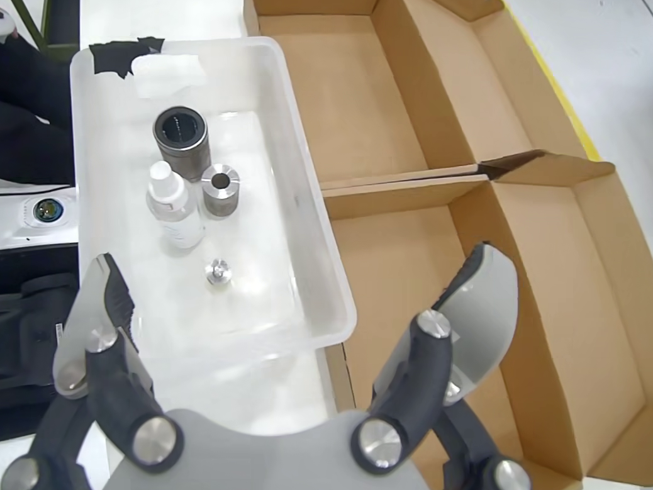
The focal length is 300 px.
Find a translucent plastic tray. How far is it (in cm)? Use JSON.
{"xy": [287, 299], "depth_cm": 32.7}
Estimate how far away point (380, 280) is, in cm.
34.6
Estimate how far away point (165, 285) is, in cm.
31.3
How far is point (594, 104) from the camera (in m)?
1.537
